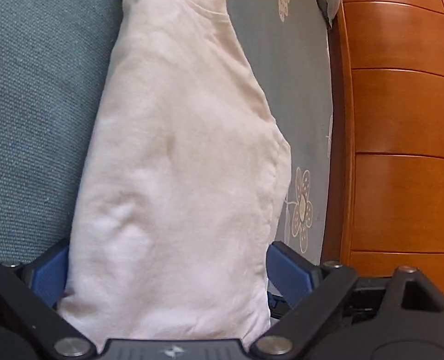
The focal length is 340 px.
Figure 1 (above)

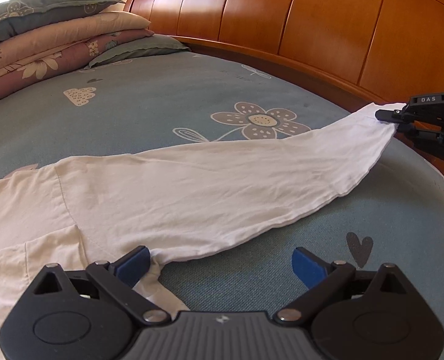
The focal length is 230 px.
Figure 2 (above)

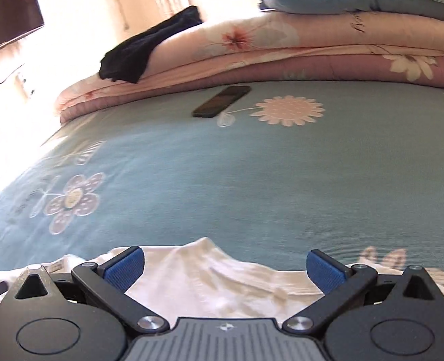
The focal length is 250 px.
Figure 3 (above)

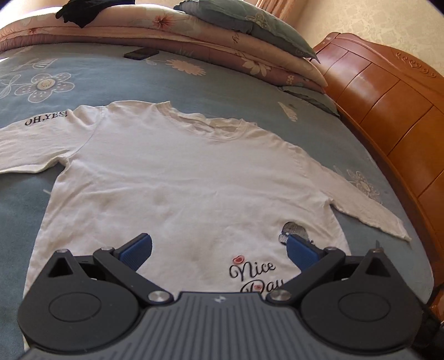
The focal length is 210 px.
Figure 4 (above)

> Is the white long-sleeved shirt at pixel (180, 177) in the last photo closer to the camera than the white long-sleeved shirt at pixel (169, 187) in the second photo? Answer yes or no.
no
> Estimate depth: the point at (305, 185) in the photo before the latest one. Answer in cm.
about 31.9 cm
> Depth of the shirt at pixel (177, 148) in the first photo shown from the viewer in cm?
about 17.9 cm
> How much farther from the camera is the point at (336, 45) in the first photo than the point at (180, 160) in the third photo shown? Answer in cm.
51.6 cm
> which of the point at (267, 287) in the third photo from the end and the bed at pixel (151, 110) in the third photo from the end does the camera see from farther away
the bed at pixel (151, 110) in the third photo from the end
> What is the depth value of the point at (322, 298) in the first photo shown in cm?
about 8.3 cm
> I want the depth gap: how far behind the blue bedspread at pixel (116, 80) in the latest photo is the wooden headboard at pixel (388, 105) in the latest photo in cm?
about 31.0 cm
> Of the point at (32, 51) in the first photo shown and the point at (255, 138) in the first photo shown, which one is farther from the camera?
the point at (255, 138) in the first photo shown
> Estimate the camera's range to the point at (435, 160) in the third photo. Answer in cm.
about 27.7 cm
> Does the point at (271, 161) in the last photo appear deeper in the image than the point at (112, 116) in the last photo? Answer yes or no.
yes
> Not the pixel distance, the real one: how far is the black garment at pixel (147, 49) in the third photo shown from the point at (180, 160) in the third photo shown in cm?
about 48.9 cm
